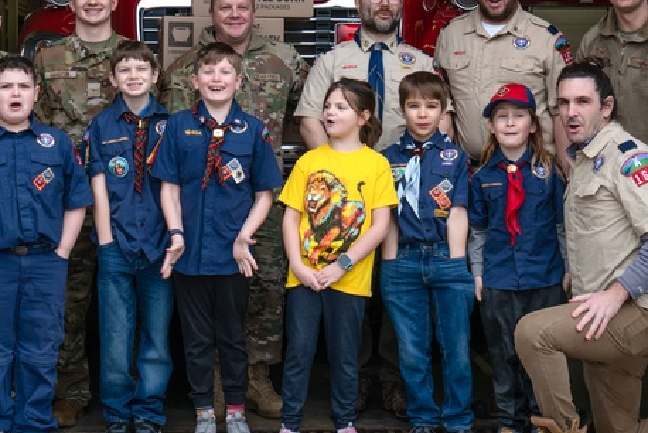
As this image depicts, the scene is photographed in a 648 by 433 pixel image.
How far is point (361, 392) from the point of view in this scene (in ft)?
18.9

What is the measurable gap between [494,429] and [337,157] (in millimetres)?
1342

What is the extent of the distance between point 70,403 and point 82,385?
107 mm

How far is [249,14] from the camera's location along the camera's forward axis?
539cm

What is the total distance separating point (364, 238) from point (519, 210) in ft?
1.98

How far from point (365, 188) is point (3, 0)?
180cm

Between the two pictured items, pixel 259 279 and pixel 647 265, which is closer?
pixel 647 265

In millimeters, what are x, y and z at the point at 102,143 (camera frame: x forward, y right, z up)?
(5099, -836, 274)

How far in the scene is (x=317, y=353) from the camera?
7.26m

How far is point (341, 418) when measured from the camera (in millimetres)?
5148

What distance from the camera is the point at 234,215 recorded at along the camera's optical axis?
506cm

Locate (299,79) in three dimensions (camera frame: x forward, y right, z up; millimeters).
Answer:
(5641, -103, 567)

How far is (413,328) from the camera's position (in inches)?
205

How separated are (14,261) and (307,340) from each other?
1.11 metres

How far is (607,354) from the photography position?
4.81 m

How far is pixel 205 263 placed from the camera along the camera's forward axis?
505 centimetres

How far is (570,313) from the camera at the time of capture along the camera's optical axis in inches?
188

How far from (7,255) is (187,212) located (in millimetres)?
676

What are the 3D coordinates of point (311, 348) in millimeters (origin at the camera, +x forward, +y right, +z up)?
(5118, -46, -490)
